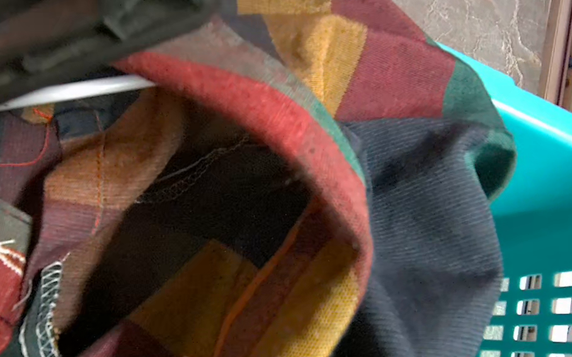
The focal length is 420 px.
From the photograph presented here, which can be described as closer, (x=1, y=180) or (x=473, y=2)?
(x=1, y=180)

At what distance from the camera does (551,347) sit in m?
0.179

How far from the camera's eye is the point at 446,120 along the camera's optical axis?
0.141 m

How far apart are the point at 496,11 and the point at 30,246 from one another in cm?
38.7

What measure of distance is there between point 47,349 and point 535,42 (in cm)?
40.5

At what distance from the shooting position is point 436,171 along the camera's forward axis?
12.9 centimetres

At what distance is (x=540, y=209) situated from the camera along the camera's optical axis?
20.8cm

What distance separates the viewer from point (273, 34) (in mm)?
137

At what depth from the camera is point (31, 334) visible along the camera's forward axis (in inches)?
3.75

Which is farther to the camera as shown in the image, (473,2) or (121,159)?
(473,2)

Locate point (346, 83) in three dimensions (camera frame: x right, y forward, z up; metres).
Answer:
(0.017, 0.137, 0.026)

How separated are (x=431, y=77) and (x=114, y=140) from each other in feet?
0.321

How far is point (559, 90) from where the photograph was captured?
38.2 centimetres

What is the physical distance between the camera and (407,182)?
0.424ft

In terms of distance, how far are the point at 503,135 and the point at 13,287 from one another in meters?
0.145

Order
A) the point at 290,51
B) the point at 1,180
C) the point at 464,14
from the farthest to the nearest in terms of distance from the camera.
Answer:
1. the point at 464,14
2. the point at 290,51
3. the point at 1,180

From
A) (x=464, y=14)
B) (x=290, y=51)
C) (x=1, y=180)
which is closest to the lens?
(x=1, y=180)

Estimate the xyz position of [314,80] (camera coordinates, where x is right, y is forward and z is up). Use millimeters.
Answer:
(7, 134, 27)

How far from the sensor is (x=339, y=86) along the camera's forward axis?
0.137m

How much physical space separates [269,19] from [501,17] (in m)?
0.303

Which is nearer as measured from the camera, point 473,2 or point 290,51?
point 290,51

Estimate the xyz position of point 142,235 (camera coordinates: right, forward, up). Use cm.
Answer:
(-4.3, 12.0, -1.6)
